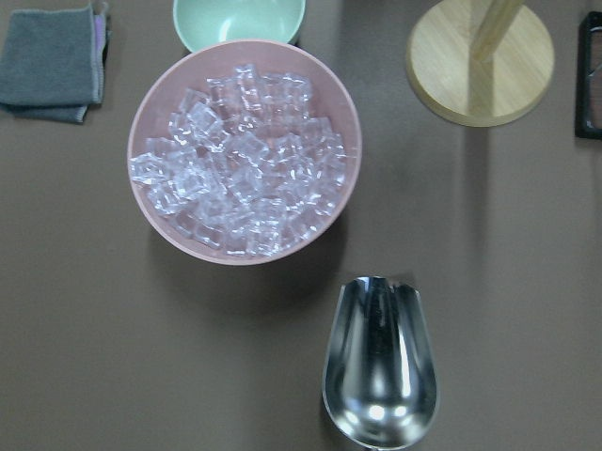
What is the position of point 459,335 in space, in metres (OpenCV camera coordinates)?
(0.151, 0.107, 0.417)

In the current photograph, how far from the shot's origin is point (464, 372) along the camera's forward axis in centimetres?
41.1

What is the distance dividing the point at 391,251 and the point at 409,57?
0.689 feet

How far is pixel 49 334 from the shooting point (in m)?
0.45

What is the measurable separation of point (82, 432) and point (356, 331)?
0.29 metres

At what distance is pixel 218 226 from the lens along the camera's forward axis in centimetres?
38.9

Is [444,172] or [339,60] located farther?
[339,60]

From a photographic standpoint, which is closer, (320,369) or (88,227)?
(320,369)

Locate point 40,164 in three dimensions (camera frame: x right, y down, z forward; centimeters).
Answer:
(-29.4, -6.7, 48.9)

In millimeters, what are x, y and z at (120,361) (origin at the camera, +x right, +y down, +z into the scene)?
(-184, 139, 440)

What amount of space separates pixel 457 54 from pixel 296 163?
216 millimetres

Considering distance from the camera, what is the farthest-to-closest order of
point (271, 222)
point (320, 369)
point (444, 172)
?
point (444, 172) → point (320, 369) → point (271, 222)

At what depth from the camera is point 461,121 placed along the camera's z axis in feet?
1.49

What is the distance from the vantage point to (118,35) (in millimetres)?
510

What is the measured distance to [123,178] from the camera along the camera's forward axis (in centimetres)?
47.8

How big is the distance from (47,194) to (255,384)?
308 mm

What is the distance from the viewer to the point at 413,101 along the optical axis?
0.47 metres

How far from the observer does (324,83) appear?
386 millimetres

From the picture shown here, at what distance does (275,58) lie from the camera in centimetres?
40.1

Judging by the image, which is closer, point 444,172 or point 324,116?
point 324,116

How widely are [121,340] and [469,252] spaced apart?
36.2 centimetres

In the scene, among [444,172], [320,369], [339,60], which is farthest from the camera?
[339,60]

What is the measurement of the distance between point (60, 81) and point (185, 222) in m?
0.26
